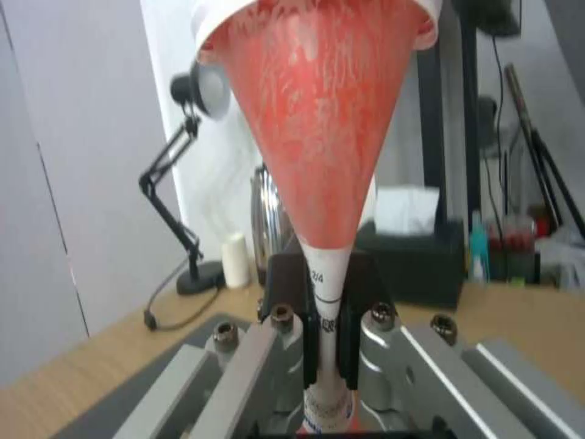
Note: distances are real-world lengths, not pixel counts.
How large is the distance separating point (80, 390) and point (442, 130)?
841 mm

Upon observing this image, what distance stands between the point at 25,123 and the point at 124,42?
0.381m

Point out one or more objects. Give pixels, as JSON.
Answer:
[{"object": "cup", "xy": [317, 122]}]

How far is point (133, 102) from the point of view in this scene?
113.2 cm

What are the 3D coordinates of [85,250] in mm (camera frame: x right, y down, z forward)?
(-765, 88, 1078)

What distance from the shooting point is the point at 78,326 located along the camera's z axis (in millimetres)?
1079

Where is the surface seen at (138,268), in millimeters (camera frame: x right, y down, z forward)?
(-624, 149, 1180)

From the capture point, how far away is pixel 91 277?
1.092 m

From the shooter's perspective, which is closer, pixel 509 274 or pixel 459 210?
pixel 509 274

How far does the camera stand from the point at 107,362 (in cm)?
59.2

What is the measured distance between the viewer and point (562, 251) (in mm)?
1810

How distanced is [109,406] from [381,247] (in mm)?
510

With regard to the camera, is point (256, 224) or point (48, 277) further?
point (48, 277)

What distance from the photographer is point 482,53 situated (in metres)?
2.070

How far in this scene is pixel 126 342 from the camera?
64.7 centimetres

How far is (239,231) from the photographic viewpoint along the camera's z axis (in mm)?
1031

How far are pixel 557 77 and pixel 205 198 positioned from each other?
9.274 feet
